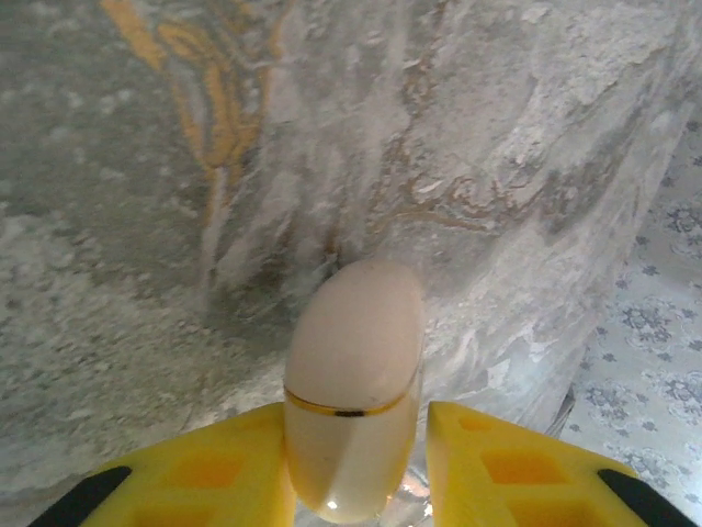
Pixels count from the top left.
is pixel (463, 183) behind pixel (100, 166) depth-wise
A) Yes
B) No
A)
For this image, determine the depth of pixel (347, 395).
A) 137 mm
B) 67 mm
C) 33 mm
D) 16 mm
B)
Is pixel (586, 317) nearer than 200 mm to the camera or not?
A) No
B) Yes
A)
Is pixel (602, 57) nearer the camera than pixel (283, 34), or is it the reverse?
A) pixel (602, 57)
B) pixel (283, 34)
B)
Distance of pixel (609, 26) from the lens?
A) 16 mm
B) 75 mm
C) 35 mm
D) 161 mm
D)
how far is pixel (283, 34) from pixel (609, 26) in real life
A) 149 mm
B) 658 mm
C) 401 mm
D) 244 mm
A)
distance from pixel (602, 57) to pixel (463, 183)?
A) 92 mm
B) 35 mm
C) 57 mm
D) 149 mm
A)
